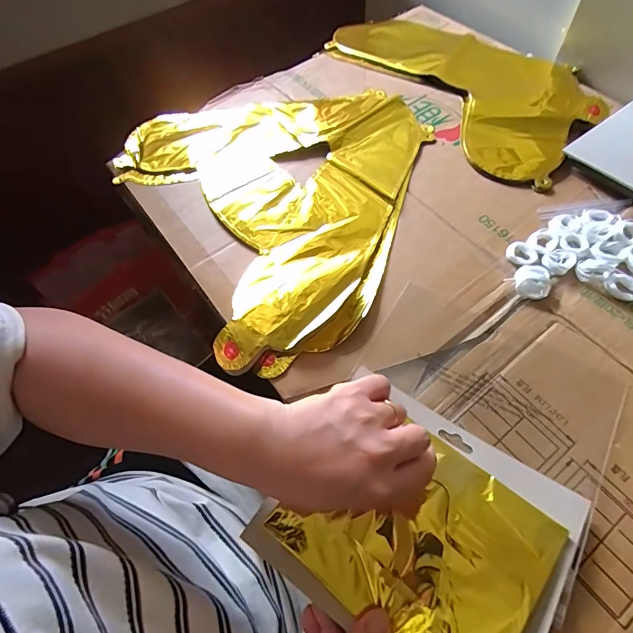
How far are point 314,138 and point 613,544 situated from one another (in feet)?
1.61

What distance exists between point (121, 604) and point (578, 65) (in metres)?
0.80

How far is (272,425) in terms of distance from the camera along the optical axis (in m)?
0.26

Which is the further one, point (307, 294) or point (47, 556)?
point (307, 294)

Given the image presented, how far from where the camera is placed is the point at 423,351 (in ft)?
1.21

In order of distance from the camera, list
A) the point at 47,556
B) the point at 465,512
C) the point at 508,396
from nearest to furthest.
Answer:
1. the point at 47,556
2. the point at 465,512
3. the point at 508,396

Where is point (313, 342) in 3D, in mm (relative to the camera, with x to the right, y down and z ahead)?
(-3, 24, 373)

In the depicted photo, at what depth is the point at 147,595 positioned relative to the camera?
0.881ft

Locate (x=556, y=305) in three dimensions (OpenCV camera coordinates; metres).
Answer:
(0.226, -0.011, 0.384)

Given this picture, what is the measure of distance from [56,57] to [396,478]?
3.111 feet

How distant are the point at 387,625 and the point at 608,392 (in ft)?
0.82

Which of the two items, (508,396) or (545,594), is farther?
(508,396)

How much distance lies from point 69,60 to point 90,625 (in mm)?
906

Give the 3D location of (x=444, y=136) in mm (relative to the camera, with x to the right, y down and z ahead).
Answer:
(164, -230, 517)

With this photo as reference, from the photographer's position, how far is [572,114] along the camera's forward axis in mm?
506

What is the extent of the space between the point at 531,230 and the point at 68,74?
34.02 inches

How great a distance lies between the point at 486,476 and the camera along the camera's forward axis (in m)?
0.31

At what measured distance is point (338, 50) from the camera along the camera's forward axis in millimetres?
646

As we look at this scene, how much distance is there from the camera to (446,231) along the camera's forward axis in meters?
0.44

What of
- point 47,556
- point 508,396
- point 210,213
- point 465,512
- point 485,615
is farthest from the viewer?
point 210,213

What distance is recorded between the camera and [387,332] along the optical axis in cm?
37.9

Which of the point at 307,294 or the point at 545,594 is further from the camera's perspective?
the point at 307,294

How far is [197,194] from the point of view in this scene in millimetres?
487
